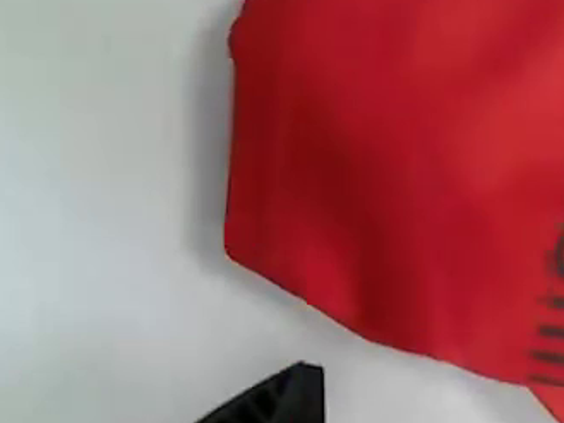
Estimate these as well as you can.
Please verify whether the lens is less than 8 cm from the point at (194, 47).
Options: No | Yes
No
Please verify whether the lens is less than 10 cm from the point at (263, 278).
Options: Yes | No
No
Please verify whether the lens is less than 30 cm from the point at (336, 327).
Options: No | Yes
Yes
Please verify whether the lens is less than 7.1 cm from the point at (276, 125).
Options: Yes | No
No
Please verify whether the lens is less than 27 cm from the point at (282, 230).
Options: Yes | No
Yes
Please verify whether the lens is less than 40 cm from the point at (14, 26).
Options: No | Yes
Yes
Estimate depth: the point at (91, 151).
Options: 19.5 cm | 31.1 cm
19.5 cm
